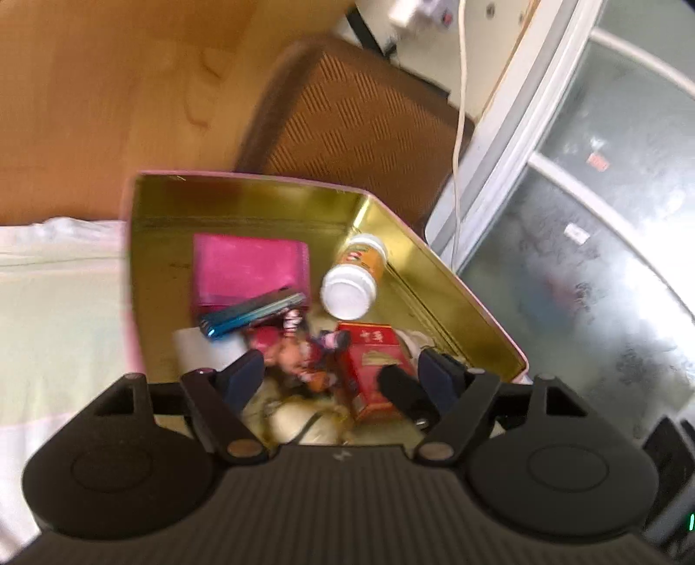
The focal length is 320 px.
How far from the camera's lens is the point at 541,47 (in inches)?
14.23

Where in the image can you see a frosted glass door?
[587, 239]

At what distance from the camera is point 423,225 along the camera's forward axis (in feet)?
1.911

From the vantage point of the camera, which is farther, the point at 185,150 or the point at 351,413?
the point at 185,150

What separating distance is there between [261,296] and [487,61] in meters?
0.503

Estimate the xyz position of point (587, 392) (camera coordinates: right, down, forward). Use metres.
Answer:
(0.392, 0.179, 0.382)

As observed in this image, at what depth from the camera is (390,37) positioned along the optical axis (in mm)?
306

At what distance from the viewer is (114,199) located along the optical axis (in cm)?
28.1

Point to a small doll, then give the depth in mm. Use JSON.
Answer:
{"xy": [300, 348], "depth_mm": 225}

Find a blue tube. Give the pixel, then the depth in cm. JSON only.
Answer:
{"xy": [252, 315], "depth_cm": 22.2}

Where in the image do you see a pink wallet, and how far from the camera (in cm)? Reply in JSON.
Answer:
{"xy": [248, 265], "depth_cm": 25.4}

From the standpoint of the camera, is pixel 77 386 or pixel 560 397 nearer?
pixel 560 397

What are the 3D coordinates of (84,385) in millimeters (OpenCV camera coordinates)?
(-170, 69, 156)

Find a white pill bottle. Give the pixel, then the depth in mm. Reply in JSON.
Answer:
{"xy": [354, 278], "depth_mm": 291}

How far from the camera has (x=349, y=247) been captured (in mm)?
343

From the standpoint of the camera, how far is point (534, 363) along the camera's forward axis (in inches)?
18.25

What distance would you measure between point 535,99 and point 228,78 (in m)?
0.461

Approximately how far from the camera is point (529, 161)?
17.28 inches

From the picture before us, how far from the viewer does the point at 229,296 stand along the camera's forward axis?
24.1 cm

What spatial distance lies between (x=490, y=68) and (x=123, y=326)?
1.992 feet

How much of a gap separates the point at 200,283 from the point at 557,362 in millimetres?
516

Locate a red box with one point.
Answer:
(369, 370)
